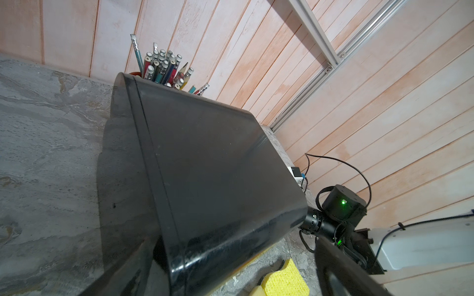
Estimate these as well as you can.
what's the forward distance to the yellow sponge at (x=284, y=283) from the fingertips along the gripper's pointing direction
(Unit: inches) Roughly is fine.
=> It's 4in.
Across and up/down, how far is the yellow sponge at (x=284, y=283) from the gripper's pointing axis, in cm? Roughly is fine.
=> Go 10cm right and 26cm down.
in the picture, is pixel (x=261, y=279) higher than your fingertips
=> No.
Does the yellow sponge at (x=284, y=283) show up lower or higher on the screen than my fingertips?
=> The yellow sponge at (x=284, y=283) is lower in the picture.
